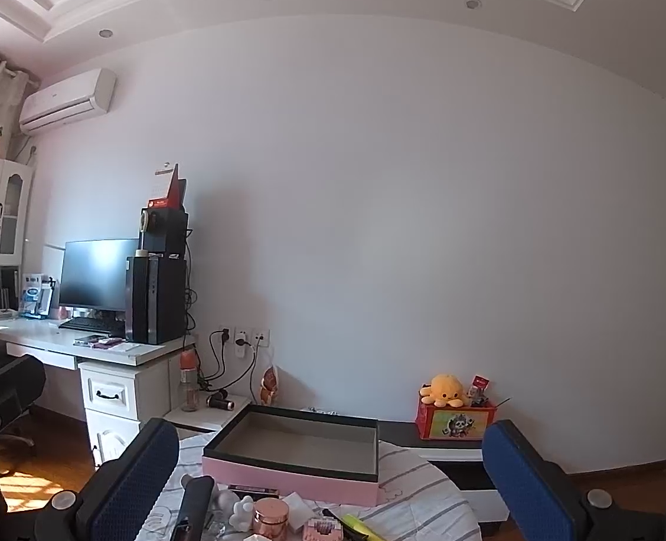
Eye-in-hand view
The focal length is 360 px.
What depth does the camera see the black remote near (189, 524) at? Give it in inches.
13.0 in.
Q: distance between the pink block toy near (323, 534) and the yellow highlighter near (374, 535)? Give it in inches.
2.6 in.
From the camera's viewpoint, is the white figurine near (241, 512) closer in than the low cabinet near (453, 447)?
Yes.
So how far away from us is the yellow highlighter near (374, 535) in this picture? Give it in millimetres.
369 mm.
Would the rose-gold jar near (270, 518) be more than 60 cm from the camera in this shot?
No.
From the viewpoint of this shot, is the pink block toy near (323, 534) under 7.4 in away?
No.
